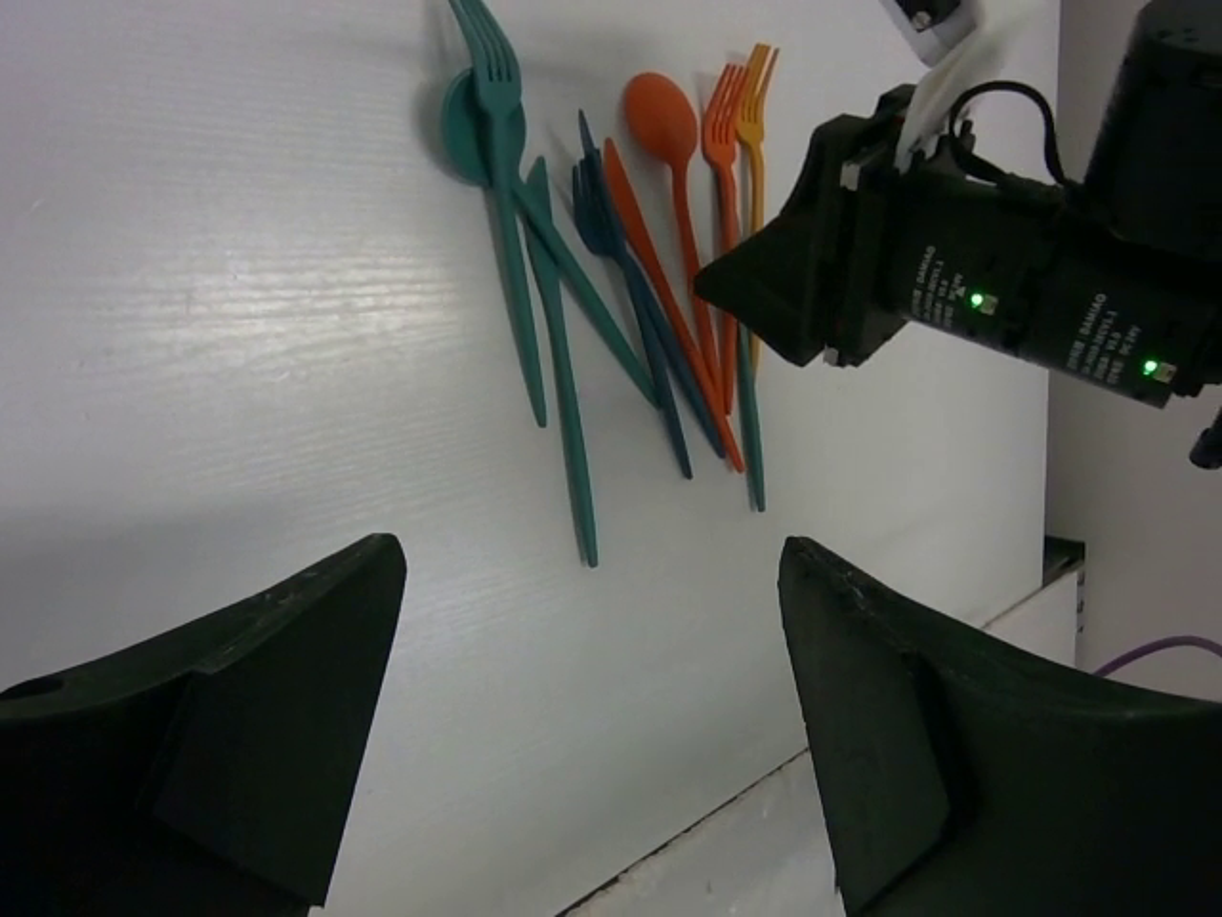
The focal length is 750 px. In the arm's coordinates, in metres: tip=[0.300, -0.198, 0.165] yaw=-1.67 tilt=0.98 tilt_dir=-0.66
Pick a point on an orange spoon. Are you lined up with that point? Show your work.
Orange spoon: pixel (659, 113)
Going straight down, the gripper lands at: (324, 476)
Error right in the image ≈ 0.159 m
Error up in the image ≈ 0.163 m
Image right, in the arm's axes = (cos(yaw), sin(yaw)) = (cos(-1.67), sin(-1.67)) = (-0.099, -0.995)
Image up, in the arm's axes = (-sin(yaw), cos(yaw)) = (0.995, -0.099)
Move = error right · image right + error up · image up = 0.159 · (-0.099, -0.995) + 0.163 · (0.995, -0.099) = (0.146, -0.174) m
Goal = tip + move = (0.300, -0.198) + (0.146, -0.174) = (0.446, -0.372) m
Distance to move = √(0.146² + (-0.174)²) = 0.227 m
Lined up (within 0.02 m)? 0.227 ≥ 0.02, so no
